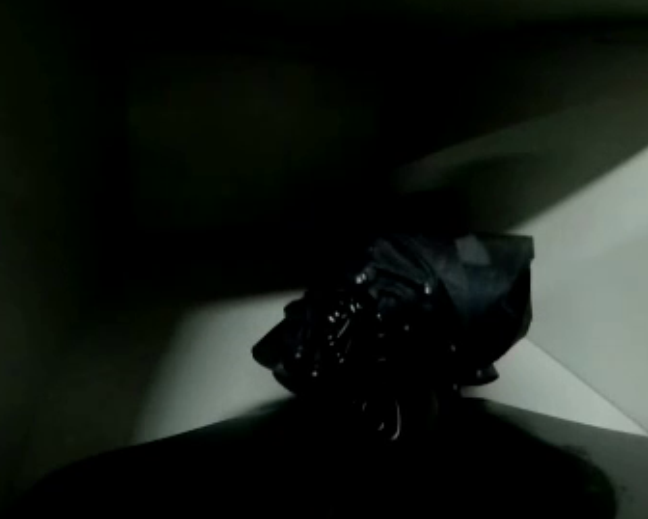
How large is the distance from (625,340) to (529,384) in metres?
0.06

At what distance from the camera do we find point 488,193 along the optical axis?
0.19 m

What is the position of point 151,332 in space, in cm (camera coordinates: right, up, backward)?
(-11.4, -4.7, -18.1)

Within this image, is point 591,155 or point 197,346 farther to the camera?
point 197,346

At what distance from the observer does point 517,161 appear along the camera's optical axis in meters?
0.16

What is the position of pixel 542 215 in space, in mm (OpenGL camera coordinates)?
(137, 29, -151)

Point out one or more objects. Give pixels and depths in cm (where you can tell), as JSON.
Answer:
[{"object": "pale compartment floor", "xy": [627, 290], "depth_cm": 10.3}, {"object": "black folded umbrella", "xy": [405, 317]}]

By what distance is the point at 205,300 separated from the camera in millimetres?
223

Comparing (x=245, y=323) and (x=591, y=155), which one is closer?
(x=591, y=155)

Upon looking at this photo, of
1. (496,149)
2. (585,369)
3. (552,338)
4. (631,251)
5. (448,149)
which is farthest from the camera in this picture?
(448,149)

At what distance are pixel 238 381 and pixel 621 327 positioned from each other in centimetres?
21.3

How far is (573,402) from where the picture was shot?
0.12 m

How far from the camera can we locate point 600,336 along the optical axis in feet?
0.39

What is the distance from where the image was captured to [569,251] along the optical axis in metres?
0.14

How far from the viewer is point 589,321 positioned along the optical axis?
0.13 metres

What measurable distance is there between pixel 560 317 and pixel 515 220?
0.07 meters

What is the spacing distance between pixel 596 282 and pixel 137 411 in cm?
25.1

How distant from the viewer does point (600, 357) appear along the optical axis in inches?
4.65
